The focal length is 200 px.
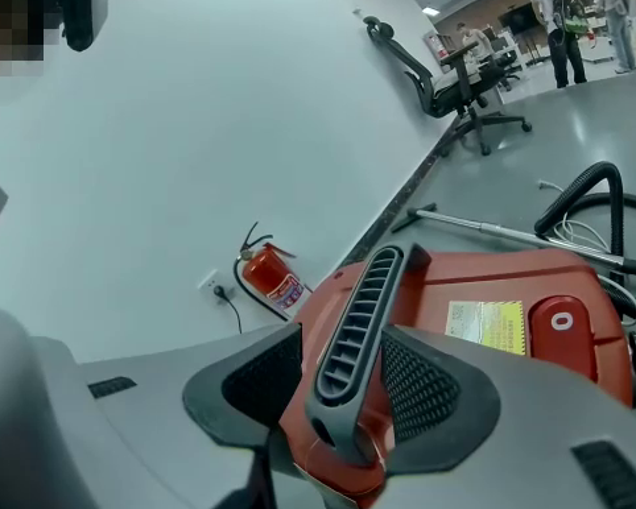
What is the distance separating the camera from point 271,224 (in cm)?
74.0

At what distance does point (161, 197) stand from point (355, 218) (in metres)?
0.79

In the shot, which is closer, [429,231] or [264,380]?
[264,380]

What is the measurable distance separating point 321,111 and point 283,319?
0.91m

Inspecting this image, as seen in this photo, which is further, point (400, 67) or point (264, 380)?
point (400, 67)

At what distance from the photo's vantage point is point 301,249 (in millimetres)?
809

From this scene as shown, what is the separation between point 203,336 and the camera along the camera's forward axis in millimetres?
649

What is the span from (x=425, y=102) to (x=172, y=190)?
143.5 cm

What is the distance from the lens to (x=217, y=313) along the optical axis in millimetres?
667

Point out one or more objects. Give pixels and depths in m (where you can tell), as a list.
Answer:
- black hose [618, 215]
- metal wand [495, 231]: 0.481 m
- red vacuum cleaner [536, 297]

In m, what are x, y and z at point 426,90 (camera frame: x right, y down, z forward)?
(0.653, -0.996, 0.855)

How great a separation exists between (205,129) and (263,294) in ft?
2.02

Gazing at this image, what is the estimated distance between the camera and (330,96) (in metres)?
0.79

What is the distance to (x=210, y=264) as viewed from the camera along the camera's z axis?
649mm

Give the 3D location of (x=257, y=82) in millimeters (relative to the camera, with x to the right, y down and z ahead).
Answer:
(-269, -693, 630)

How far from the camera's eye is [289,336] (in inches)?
3.47

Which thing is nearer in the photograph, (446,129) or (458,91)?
(458,91)

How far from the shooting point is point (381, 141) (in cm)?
97.5
